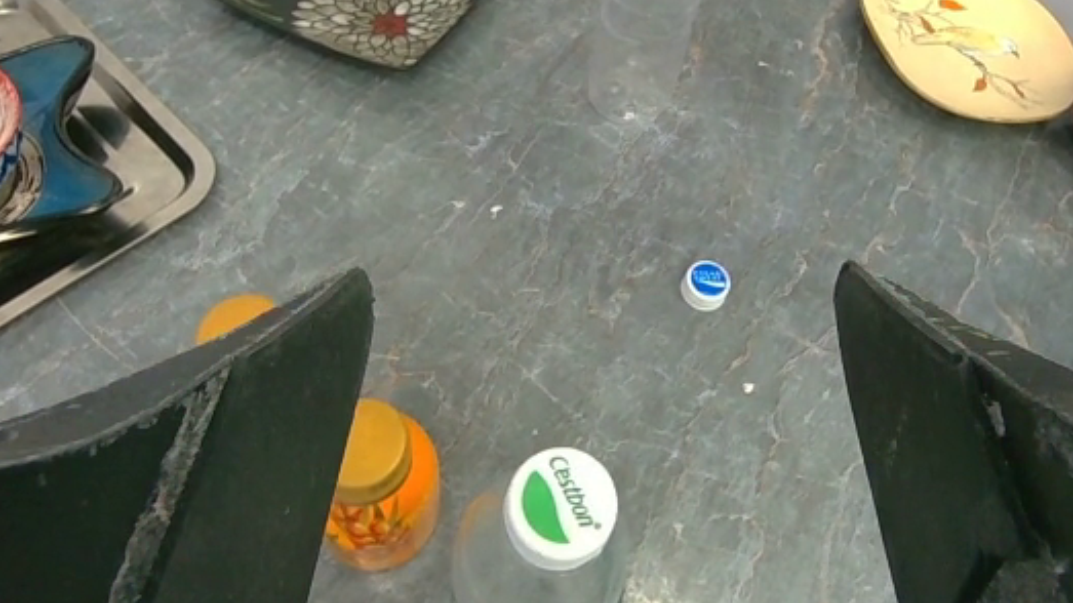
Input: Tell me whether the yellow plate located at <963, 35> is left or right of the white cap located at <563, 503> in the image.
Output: right
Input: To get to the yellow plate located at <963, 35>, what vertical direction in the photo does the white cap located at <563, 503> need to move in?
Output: up
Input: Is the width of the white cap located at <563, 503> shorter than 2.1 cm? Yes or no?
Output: No
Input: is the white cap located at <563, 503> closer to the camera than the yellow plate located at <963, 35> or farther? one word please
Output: closer
